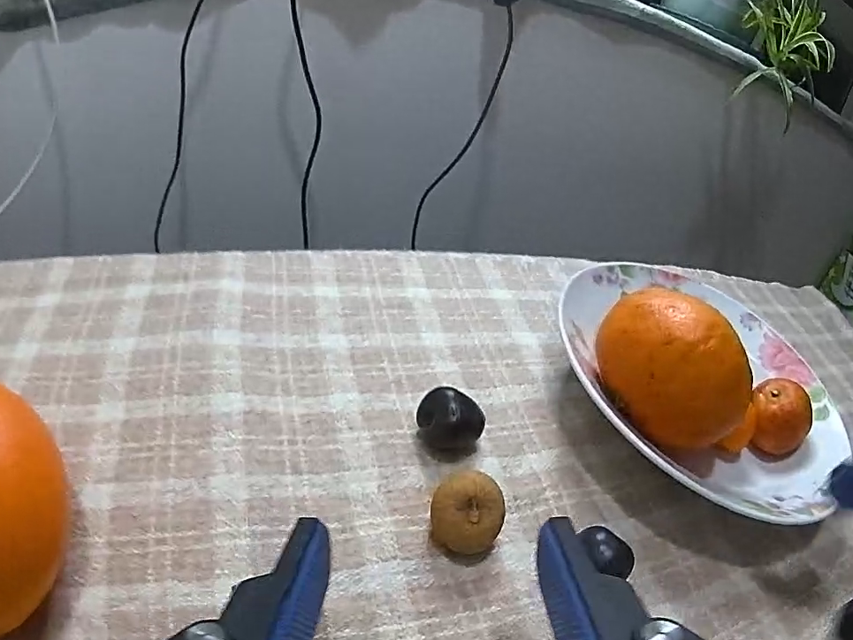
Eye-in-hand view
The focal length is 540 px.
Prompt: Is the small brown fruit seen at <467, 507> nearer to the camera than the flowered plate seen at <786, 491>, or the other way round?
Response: The small brown fruit.

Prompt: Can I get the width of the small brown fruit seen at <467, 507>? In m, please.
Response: About 0.024 m.

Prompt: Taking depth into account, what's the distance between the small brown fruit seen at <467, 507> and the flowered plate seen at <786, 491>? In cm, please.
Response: About 16.0 cm.

